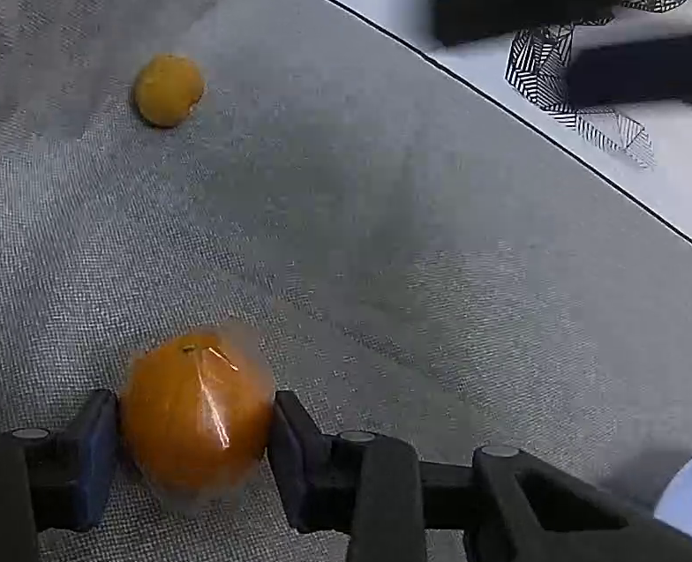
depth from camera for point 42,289 ~17.7 cm.
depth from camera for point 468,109 ~34.2 cm.
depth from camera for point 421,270 ~25.3 cm.
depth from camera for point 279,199 ~24.2 cm.
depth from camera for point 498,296 ~26.4 cm.
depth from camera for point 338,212 ~25.2 cm.
